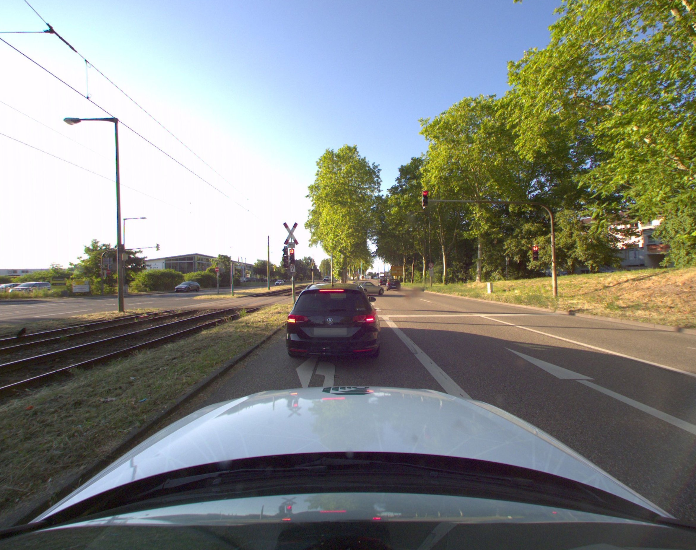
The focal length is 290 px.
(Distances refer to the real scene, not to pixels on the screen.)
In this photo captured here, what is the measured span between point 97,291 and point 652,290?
5010 centimetres

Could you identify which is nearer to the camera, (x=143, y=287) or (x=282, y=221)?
(x=282, y=221)

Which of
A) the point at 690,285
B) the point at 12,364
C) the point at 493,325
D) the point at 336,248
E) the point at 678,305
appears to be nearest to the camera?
the point at 12,364

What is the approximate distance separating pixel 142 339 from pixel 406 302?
45.8ft

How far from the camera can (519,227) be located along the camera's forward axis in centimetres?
2904

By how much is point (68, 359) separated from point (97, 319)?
782 centimetres

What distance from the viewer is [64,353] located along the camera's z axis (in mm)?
6335

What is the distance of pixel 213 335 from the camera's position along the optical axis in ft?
24.1

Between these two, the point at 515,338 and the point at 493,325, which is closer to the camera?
the point at 515,338

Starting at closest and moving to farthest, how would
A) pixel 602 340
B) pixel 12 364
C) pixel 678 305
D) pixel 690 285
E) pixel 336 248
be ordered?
1. pixel 12 364
2. pixel 602 340
3. pixel 678 305
4. pixel 690 285
5. pixel 336 248

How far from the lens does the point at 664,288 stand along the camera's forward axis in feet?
39.7

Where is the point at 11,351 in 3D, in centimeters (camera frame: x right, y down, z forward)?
(-818, 185, 677)

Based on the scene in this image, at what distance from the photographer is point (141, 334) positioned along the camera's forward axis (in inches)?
345

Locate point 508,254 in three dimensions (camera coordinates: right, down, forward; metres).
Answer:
(19.08, -2.40, 34.55)

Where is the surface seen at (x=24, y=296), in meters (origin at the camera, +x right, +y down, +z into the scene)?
(-34.47, 2.21, 29.68)

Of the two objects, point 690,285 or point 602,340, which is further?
point 690,285

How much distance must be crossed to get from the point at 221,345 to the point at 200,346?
0.42m

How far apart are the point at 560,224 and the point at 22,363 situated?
3654 centimetres

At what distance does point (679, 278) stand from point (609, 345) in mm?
10079

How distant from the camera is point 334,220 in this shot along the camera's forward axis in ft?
115

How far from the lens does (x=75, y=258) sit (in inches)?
1444

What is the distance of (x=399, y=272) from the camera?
67604mm

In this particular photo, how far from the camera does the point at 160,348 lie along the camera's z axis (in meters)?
6.12
